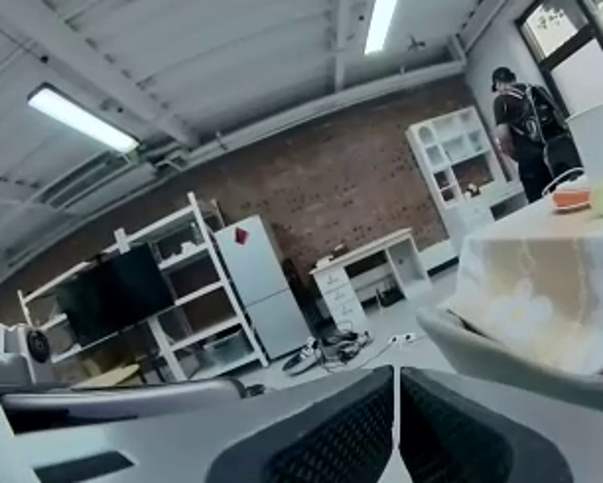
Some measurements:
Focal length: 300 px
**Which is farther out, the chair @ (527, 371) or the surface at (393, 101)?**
the surface at (393, 101)

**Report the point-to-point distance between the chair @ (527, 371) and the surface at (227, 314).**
3.63 metres

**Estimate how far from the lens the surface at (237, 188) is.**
3.88 metres

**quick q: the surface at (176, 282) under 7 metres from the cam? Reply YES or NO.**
YES

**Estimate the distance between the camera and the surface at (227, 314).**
3.66 metres

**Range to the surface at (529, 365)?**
0.28 metres

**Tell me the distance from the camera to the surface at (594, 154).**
0.51 metres

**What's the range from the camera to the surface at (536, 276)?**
0.50 metres

